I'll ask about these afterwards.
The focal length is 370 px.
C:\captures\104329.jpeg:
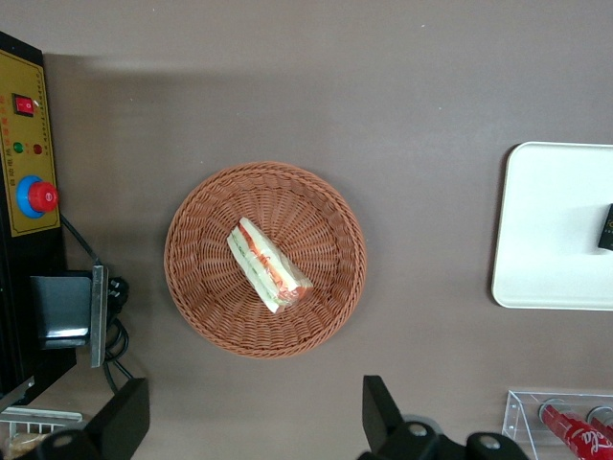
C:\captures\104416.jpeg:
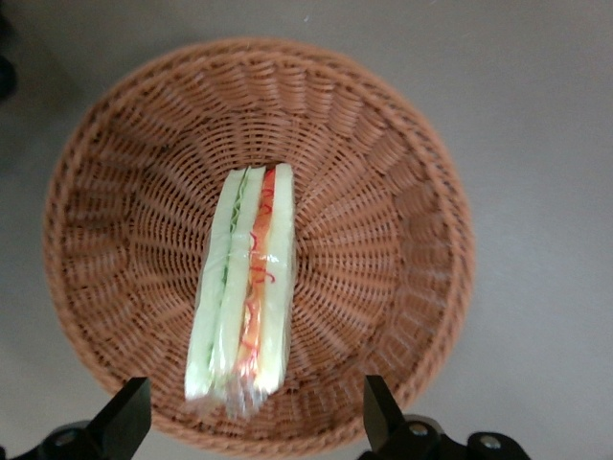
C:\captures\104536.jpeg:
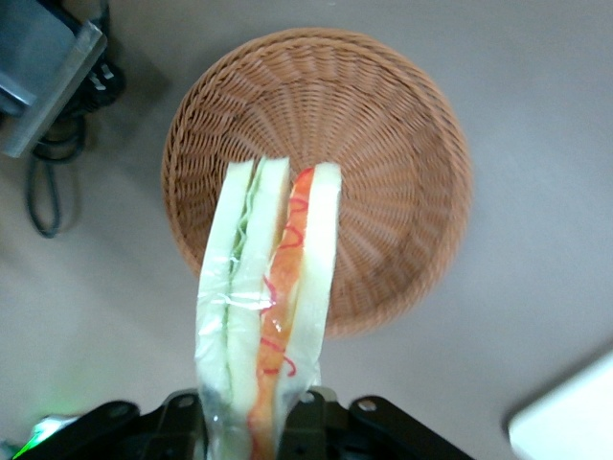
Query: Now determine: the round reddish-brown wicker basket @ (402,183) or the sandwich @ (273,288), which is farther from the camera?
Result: The round reddish-brown wicker basket
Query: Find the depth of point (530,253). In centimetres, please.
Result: About 39.1 centimeters
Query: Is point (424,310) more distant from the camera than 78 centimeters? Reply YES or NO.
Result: NO
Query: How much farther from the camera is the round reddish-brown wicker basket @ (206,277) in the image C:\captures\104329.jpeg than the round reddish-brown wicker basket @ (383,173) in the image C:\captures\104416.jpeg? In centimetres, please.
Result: 31.0 centimeters
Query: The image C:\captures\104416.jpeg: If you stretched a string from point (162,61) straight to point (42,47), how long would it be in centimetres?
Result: About 13.2 centimeters
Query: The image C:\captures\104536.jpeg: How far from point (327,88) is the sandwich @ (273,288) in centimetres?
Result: About 28.5 centimeters
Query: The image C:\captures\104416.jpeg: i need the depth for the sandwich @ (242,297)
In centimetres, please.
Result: About 20.3 centimeters
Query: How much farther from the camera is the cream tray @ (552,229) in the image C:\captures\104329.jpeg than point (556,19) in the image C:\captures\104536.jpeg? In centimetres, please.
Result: 26.2 centimeters
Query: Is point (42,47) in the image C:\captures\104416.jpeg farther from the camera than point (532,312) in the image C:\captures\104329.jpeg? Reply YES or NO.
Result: NO
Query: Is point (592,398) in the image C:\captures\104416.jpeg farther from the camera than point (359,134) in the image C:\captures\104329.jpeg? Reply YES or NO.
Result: NO
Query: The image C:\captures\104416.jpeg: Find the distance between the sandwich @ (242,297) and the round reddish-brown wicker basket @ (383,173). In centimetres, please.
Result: About 13.8 centimeters
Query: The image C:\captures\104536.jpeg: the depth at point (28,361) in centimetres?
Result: About 53.5 centimeters
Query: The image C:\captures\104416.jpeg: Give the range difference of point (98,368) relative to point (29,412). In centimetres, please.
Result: About -7.7 centimeters
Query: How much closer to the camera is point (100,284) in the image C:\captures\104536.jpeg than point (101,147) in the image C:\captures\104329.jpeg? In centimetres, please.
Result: 8.3 centimeters
